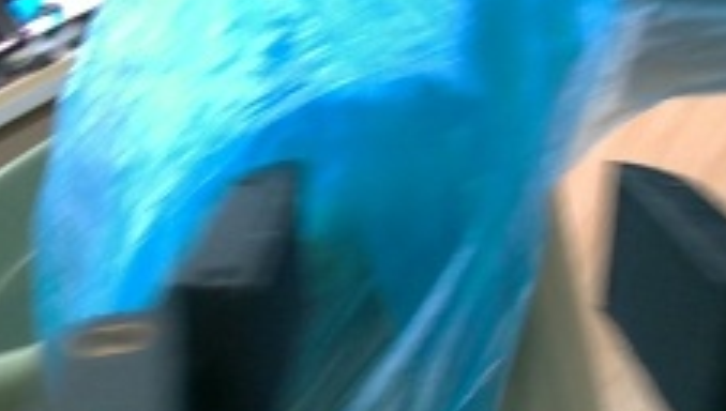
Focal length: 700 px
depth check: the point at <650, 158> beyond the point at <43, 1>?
no
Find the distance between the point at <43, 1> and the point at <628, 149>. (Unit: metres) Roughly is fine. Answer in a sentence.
The direct distance between the point at <43, 1> and the point at <628, 149> works out to 2.06 m.
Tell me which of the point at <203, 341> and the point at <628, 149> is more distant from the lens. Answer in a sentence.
In terms of distance to the camera, between the point at <203, 341> and the point at <628, 149> the larger belongs to the point at <628, 149>.
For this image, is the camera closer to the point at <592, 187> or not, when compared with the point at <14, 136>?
yes
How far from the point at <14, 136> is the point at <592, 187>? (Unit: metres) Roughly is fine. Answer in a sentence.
The vector from the point at <592, 187> to the point at <14, 136> has a length of 1.55 m.
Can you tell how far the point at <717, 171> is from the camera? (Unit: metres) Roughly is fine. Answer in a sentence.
Relative to the camera, the point at <717, 171> sits at a depth of 0.43 m.
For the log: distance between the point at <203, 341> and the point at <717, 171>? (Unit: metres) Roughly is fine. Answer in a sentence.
The distance from the point at <203, 341> to the point at <717, 171> is 0.44 m.
